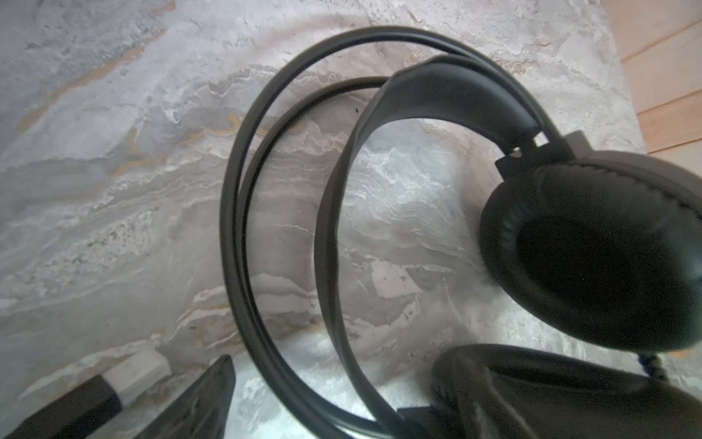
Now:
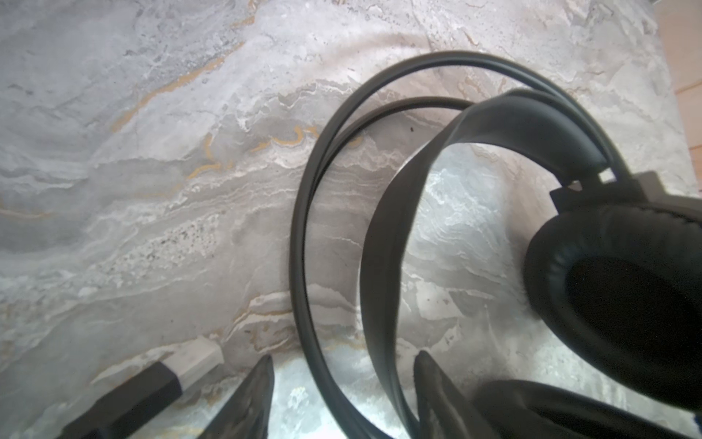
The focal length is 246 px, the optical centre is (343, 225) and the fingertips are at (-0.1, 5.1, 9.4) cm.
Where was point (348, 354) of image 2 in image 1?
[303, 340]
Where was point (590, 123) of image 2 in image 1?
[518, 88]
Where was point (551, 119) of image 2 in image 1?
[480, 86]
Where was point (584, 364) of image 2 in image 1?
[544, 325]
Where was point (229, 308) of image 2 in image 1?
[170, 307]
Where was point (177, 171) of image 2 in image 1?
[99, 170]
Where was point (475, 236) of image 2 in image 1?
[429, 212]
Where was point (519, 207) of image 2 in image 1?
[472, 181]
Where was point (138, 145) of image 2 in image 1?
[51, 145]
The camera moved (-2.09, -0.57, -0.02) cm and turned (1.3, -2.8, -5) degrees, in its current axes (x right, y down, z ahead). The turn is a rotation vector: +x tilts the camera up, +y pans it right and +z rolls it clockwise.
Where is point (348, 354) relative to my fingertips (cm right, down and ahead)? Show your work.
Same point in image 1: (303, 340)
Lens distortion: small
Corrected for the turn = (303, 340) rotated by (-1.3, 2.8, 5) degrees = (305, 343)
Parallax in x = 305 - 348 = -43 px
Pixels from centre = 305 - 343 = -38 px
Depth = (focal length · move right - pixels from centre · move ahead) / parallax = (246 · (-2.09) - (-38) · (-0.02)) / (-43) = (-514.14 - 0.76) / (-43) = -514.9 / (-43) = 12.0 cm
Right of the camera ≈ 0.2 cm
Down from the camera ≈ 5.9 cm
From the fingertips = (right, down, depth) - fingertips = (0.2, 5.9, 12.0) - (-0.1, 5.1, 9.4) = (0.3, 0.8, 2.6) cm
Would closing now pinch that exact spot? no
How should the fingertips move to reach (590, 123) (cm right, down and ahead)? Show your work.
Same point in image 1: (518, 88)
Lens distortion: small
Corrected for the turn = (518, 88) rotated by (-1.3, 2.8, 5) degrees = (546, 107)
Parallax in x = 546 - 590 = -44 px
Pixels from centre = 546 - 343 = 203 px
Depth = (focal length · move right - pixels from centre · move ahead) / parallax = (246 · (-2.09) - 203 · (-0.02)) / (-44) = (-514.14 - (-4.06)) / (-44) = -510.08 / (-44) = 11.6 cm
Right of the camera ≈ 11.6 cm
Down from the camera ≈ -4.5 cm
From the fingertips = (right, down, depth) - fingertips = (11.6, -4.5, 11.6) - (-0.1, 5.1, 9.4) = (11.7, -9.6, 2.2) cm
Would closing now pinch that exact spot? no
